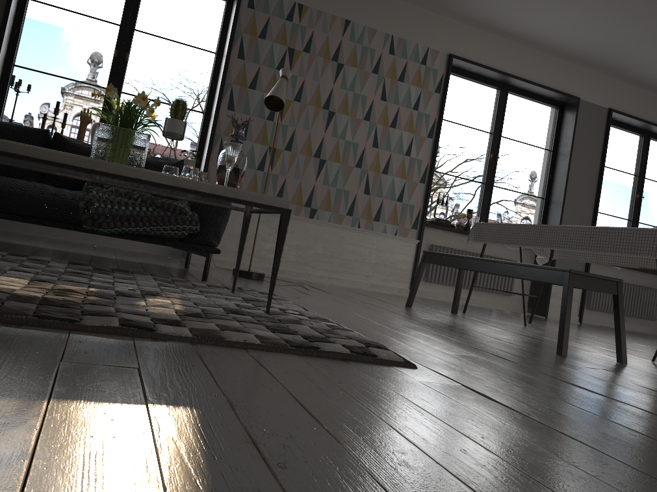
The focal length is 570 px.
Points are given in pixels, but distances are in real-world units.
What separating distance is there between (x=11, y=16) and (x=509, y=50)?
4945 millimetres

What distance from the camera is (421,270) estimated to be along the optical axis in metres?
4.50

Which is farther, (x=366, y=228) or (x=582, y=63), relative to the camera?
(x=582, y=63)

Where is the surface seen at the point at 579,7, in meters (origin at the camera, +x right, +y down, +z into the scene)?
(2.37, -2.25, 5.28)

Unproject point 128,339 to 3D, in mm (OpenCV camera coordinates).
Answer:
(-527, 247, 1541)

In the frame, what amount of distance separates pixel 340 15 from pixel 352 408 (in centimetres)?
506

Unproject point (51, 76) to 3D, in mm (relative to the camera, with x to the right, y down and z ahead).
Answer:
(-15804, -9634, 32182)

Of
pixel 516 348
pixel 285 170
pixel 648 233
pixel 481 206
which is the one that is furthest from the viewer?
pixel 481 206

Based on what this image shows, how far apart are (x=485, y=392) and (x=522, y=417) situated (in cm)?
21

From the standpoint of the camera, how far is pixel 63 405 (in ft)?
3.15

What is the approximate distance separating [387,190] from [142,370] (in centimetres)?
479

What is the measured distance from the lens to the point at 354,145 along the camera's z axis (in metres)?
5.71

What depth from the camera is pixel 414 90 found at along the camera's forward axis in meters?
5.91

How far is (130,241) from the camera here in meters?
5.27

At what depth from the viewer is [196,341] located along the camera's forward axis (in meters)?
1.65

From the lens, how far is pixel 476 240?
192 inches

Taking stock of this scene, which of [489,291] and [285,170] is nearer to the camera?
[285,170]

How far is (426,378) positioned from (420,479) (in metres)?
0.86

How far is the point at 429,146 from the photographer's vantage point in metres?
6.01

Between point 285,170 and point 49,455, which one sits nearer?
point 49,455

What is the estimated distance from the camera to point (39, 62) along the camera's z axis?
105 feet

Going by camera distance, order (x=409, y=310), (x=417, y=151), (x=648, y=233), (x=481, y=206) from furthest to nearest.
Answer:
(x=481, y=206)
(x=417, y=151)
(x=409, y=310)
(x=648, y=233)

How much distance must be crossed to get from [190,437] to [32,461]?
240 millimetres
